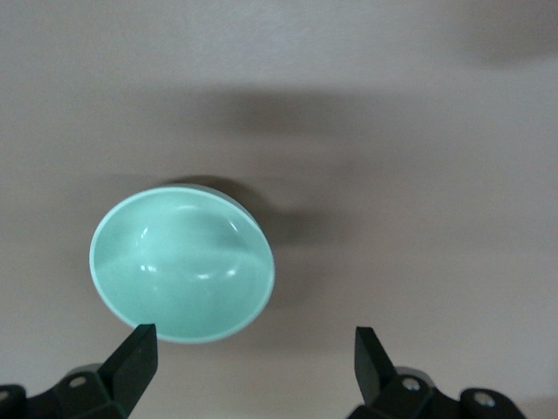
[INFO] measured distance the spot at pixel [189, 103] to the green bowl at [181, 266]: 138 millimeters
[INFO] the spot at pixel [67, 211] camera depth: 286 millimeters
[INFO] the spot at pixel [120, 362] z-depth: 117 millimeters
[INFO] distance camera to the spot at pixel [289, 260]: 308 millimeters
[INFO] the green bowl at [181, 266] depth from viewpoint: 296 millimeters
